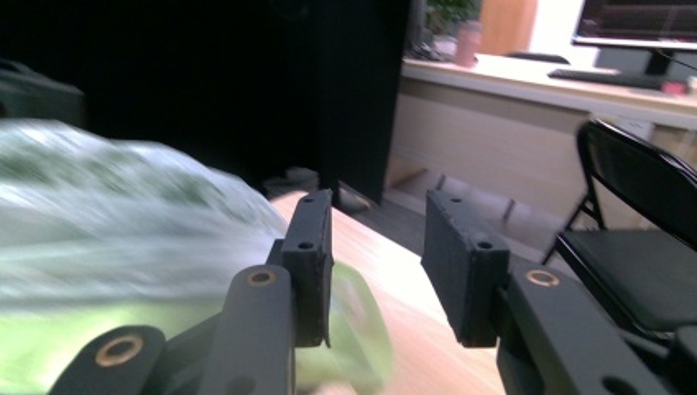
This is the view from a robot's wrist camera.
[request] Is it the spot at pixel [421, 58] or the spot at pixel [355, 51] that's farther from the camera?
(1) the spot at pixel [421, 58]
(2) the spot at pixel [355, 51]
[reply] (1)
[request] Estimate how far from the lens the spot at pixel [388, 111] is.
(1) 0.3 meters
(2) 0.7 meters
(3) 1.4 meters
(4) 0.1 meters
[reply] (3)
[request] What distance is the spot at pixel [622, 221] from the camera at?
(1) 2.1 meters
(2) 1.3 meters
[reply] (2)
[request] Identify the one closer to the camera: the spot at pixel [191, 353] or the spot at pixel [613, 92].
(1) the spot at pixel [191, 353]
(2) the spot at pixel [613, 92]
[reply] (1)
[request] So how far away from us is the spot at pixel [444, 158] in this picture?
(1) 1.1 meters
(2) 1.7 meters
(3) 2.6 meters
[reply] (2)
